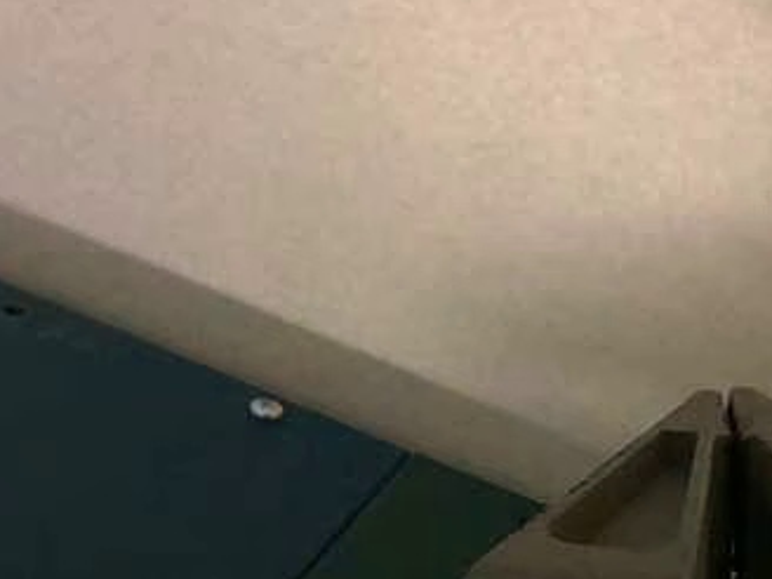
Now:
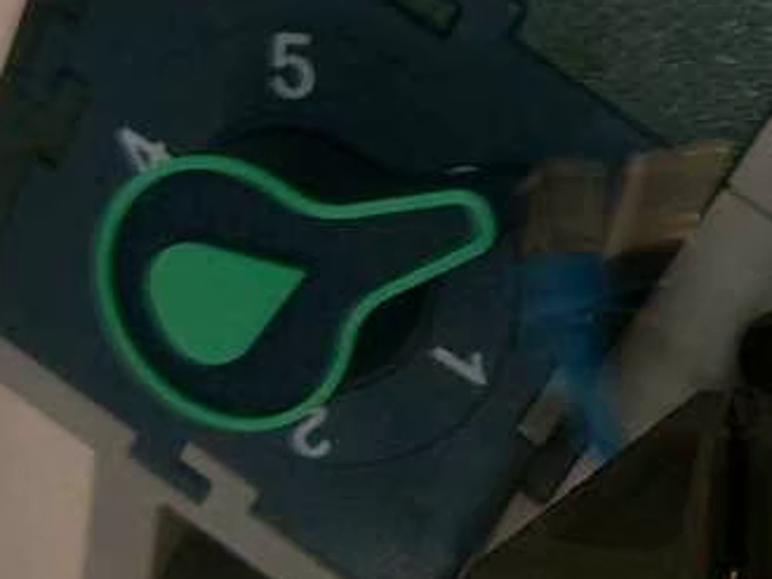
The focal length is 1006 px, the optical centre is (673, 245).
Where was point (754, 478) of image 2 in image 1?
on the gripper
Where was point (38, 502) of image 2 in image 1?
out of view
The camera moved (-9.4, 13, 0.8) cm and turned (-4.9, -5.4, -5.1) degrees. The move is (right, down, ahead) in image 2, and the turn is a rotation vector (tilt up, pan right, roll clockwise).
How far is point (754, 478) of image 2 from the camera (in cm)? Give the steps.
In image 1: it moves with the camera, so can't triangulate
Depth by eye ≈ 12.1 cm
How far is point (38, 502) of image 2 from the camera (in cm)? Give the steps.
In image 1: out of view, so can't triangulate
Depth by eye ≈ 31.0 cm
